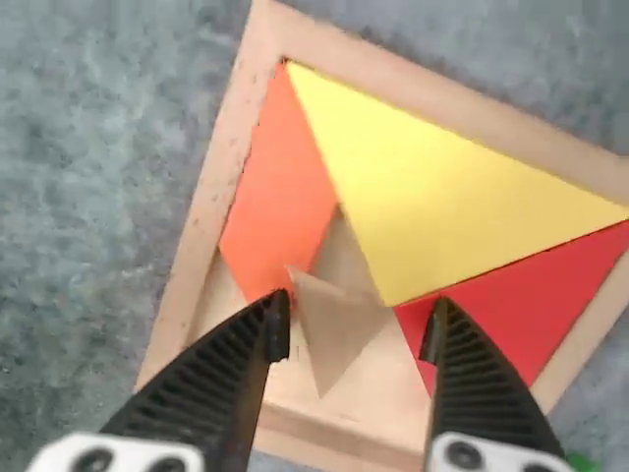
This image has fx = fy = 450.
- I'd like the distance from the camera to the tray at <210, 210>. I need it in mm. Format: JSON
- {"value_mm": 124}
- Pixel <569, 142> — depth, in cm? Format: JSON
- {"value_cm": 11.0}
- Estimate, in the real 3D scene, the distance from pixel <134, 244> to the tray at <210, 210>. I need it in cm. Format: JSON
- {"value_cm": 2.7}
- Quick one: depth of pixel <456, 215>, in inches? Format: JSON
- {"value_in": 4.6}
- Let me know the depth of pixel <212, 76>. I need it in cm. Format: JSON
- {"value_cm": 11.9}
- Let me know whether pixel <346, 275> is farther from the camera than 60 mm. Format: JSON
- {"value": true}
